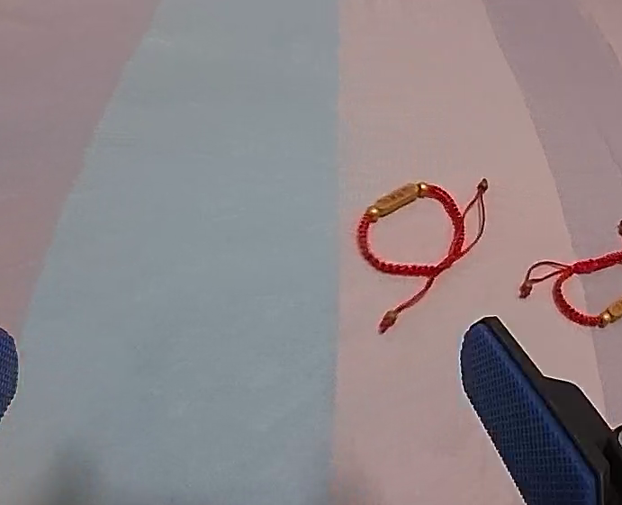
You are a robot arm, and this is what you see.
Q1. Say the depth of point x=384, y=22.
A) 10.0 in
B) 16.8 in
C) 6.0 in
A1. B

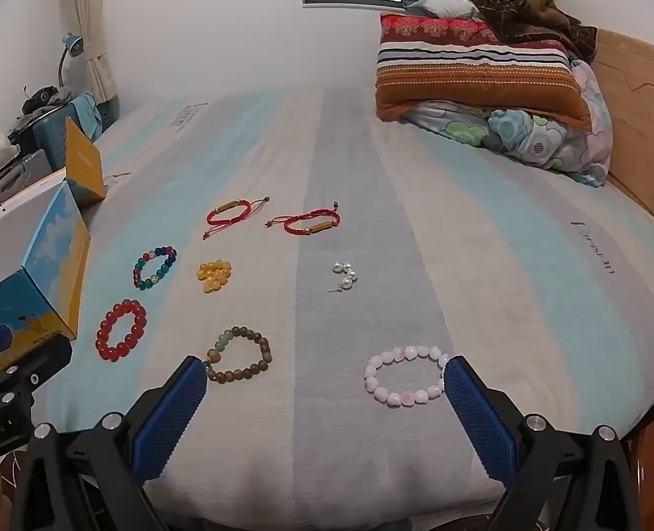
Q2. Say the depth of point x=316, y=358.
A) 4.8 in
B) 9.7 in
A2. B

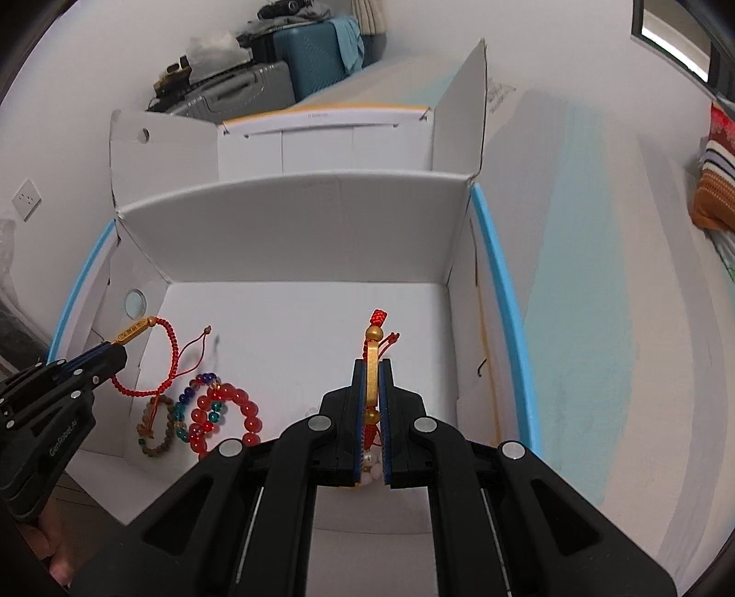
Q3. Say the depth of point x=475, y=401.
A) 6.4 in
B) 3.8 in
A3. A

